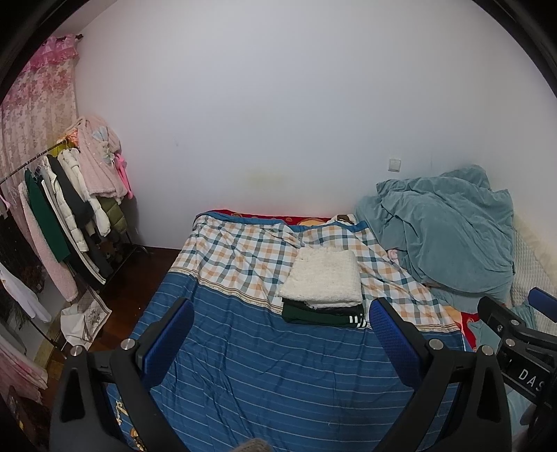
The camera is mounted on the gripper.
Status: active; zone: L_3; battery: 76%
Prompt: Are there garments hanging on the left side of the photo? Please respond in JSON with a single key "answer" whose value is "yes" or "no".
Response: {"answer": "yes"}

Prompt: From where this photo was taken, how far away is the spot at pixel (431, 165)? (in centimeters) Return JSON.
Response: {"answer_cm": 124.1}

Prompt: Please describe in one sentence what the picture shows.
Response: The picture shows a bed with blue and checked coverings and folded fabric items on it, set against a plain wall, with clothes hanging on a rack to the left and gripper parts visible at the lower edge.

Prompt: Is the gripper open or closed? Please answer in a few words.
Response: The gripper is open.

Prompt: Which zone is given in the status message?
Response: The zone given is L_3.

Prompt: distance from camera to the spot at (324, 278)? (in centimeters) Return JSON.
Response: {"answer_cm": 92.4}

